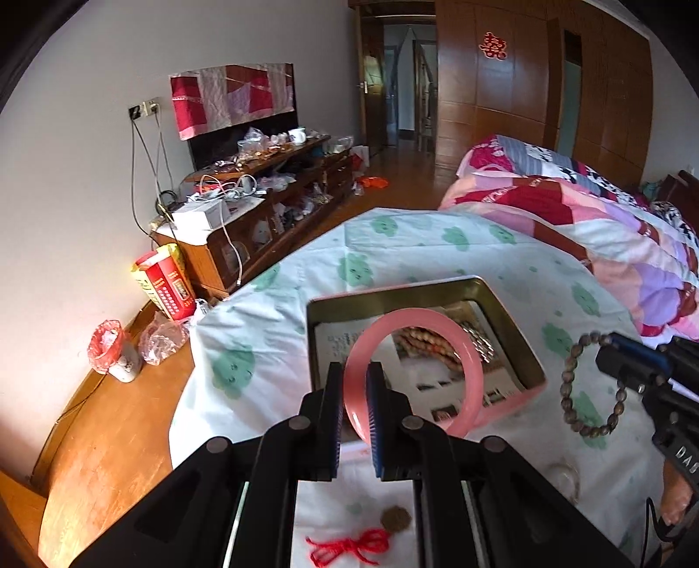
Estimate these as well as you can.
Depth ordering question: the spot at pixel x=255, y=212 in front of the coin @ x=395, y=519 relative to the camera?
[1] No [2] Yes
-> 1
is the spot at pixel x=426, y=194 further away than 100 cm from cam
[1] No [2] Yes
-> 2
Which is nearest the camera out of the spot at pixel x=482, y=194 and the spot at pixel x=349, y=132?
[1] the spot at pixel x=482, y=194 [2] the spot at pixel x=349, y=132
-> 1
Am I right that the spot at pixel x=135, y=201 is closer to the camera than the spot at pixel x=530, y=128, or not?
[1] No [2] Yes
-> 2
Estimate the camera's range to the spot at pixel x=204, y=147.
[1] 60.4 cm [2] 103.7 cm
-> 2
